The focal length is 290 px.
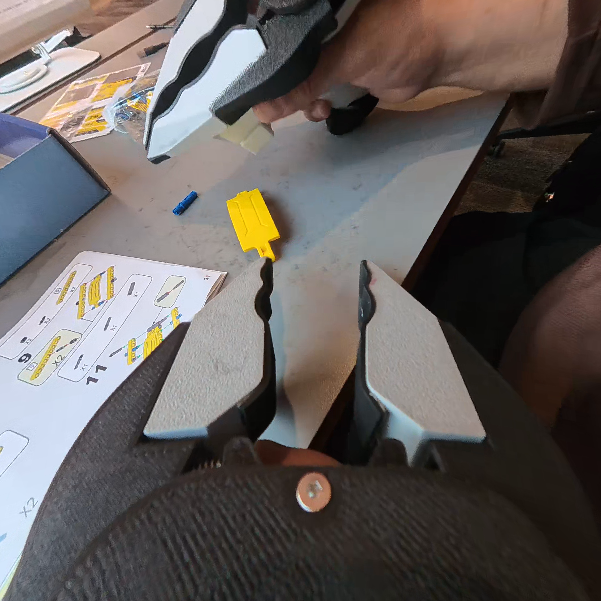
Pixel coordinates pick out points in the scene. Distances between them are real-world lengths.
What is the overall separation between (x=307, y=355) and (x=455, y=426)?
89mm

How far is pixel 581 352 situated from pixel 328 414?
0.445 ft

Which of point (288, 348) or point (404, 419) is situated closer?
point (404, 419)

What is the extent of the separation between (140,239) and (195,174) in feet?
0.24

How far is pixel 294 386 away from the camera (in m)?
0.14

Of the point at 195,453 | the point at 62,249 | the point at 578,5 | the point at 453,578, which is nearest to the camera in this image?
the point at 453,578

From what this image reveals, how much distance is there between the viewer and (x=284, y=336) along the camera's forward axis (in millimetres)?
155

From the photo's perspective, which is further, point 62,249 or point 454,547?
point 62,249

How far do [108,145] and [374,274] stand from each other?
341 millimetres

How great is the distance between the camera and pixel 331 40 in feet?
0.49

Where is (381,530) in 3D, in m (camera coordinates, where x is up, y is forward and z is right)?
(-0.036, 0.046, 0.013)

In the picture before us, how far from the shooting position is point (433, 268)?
0.27 metres

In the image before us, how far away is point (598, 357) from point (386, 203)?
0.451 feet

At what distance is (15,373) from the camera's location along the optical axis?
177 millimetres

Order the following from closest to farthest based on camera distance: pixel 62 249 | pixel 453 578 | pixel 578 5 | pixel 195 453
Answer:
pixel 453 578 < pixel 195 453 < pixel 578 5 < pixel 62 249

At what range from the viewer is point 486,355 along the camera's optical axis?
219 mm

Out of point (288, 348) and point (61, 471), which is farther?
point (288, 348)

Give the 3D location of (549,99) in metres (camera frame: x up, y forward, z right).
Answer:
(0.129, 0.172, 0.161)

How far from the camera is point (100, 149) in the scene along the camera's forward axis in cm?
31.2

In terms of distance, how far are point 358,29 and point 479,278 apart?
0.20m

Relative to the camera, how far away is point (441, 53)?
0.16 meters

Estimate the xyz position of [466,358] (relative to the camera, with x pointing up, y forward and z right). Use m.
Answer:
(-0.016, 0.078, 0.046)

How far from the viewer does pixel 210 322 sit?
0.310 ft
